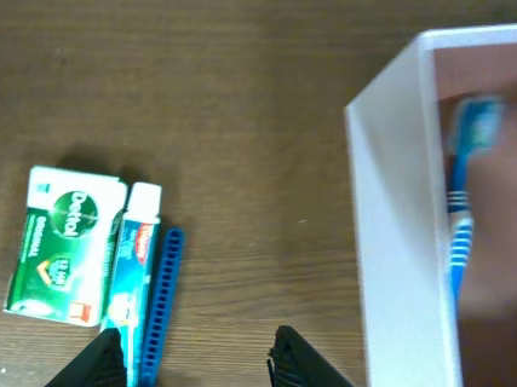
Prompt: Holding the gripper in place, would the blue-and-white plastic toothbrush at (480, 110) need a rightward shift to come in line with it? Write 1 for yes and 0 for no.
Response: 0

Prompt: From the camera's view, is the gripper positioned to the right of the green Dettol soap box at (75, 201)? Write 1 for yes and 0 for no.
Response: 1

Prompt: In the photo, which way is away from the blue-and-white plastic toothbrush at (480, 110) for the gripper, vertically speaking?
Response: down

Prompt: Is the green Dettol soap box at (75, 201) located up or down from the blue-and-white plastic toothbrush at (480, 110), as seen in the picture?
Response: down

